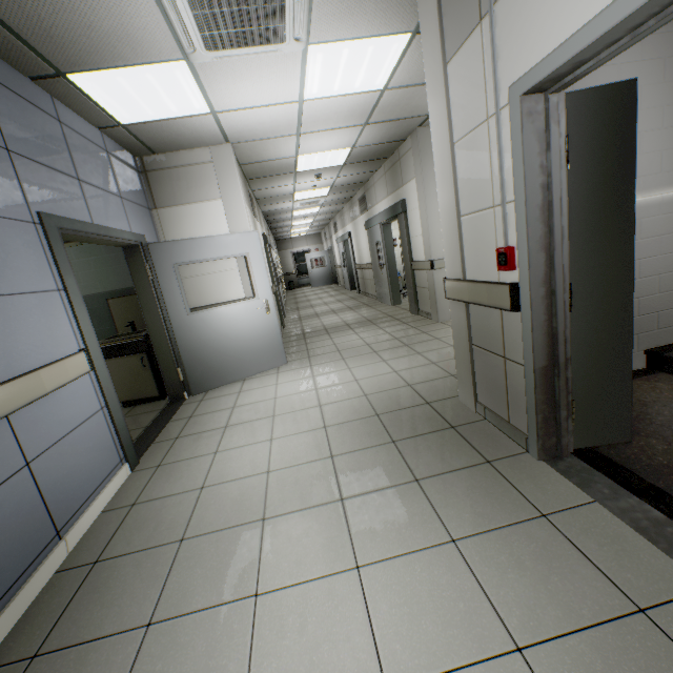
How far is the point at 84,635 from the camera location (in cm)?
157

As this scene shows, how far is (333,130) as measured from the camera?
4.97m

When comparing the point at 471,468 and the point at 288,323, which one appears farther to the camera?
the point at 288,323

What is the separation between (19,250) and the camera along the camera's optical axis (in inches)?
88.2

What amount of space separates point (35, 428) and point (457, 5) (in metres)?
3.67

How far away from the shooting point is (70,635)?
1.58 meters

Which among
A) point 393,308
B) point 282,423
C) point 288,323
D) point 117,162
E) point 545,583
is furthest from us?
point 288,323

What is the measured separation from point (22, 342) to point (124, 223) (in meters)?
2.23

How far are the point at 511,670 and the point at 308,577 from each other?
0.89 m

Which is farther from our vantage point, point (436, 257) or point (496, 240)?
point (436, 257)

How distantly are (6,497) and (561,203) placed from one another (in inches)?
133

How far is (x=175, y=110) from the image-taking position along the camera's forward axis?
3592 millimetres

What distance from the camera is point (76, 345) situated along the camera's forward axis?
2.60 metres

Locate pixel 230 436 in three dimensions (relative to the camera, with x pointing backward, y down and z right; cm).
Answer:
(-326, 97, -102)

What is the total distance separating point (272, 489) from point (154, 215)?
430 cm

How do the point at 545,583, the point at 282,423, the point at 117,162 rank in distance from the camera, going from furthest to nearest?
the point at 117,162, the point at 282,423, the point at 545,583

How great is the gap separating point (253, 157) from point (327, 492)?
5262 mm

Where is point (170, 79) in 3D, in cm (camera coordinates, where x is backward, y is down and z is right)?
(-304, -232, -149)

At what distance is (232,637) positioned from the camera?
4.72 feet

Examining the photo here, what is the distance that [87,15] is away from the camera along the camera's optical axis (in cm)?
220

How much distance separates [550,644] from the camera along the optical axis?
122 centimetres

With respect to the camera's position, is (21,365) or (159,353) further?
(159,353)

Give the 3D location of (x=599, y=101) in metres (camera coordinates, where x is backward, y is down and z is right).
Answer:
(-1.74, -1.21, 1.36)
